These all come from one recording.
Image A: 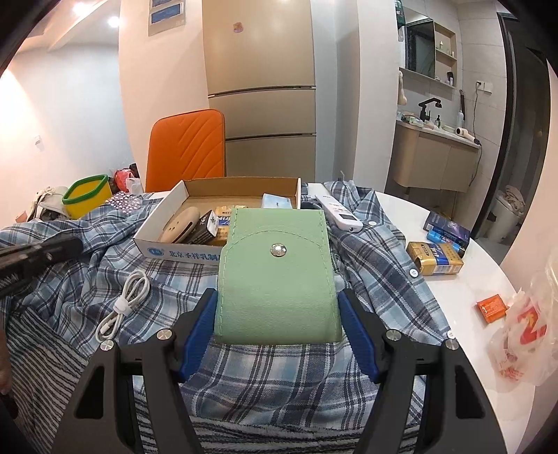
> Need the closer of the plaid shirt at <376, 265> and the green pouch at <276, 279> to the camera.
the green pouch
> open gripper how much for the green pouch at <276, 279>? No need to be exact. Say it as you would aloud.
seven centimetres
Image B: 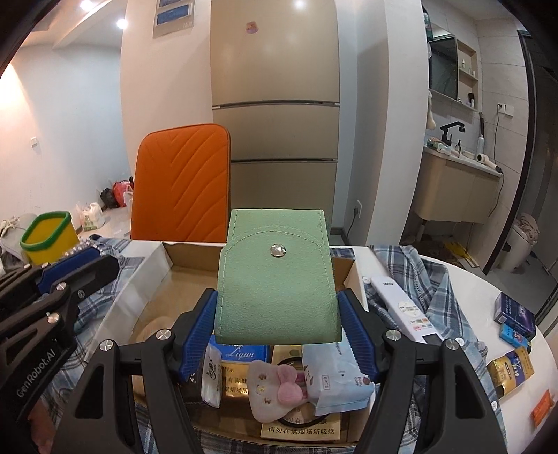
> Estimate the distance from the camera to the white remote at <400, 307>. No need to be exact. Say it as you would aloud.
nineteen centimetres
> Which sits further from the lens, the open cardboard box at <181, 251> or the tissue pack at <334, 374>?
the open cardboard box
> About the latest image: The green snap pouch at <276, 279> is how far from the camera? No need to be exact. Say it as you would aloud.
twelve centimetres
